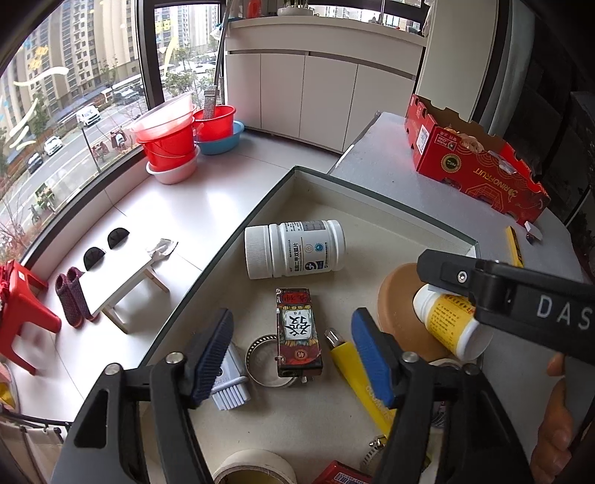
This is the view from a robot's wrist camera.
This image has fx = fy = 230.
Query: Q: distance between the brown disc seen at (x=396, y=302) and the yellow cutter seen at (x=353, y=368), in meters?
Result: 0.056 metres
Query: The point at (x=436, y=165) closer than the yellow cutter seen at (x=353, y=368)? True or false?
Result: false
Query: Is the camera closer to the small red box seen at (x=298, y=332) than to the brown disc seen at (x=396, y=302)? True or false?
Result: true
